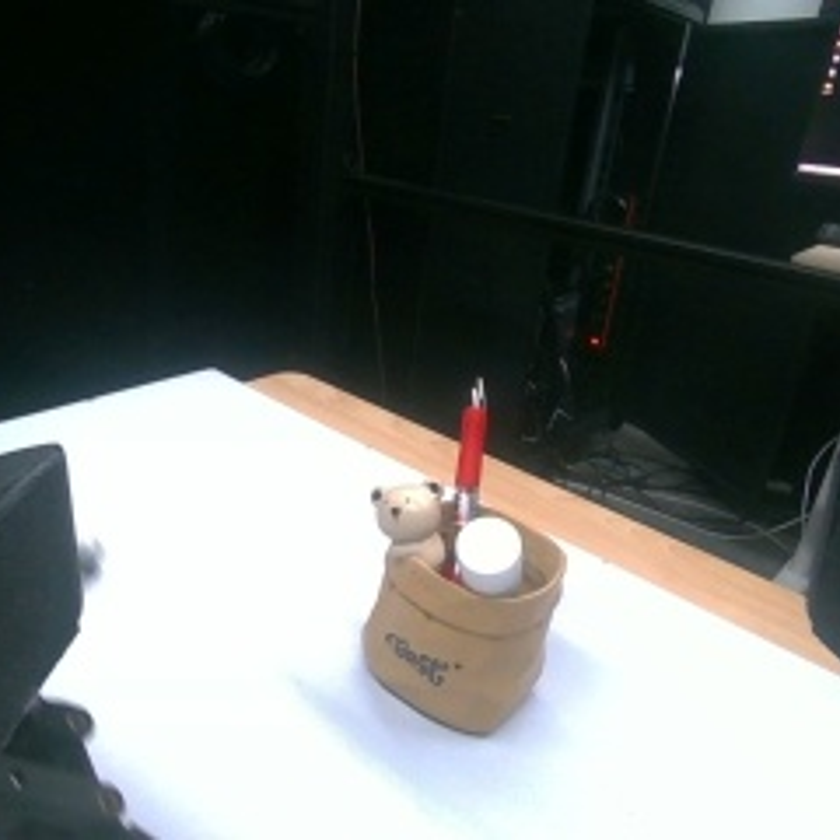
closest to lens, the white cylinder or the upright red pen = the white cylinder
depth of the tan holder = 31 centimeters
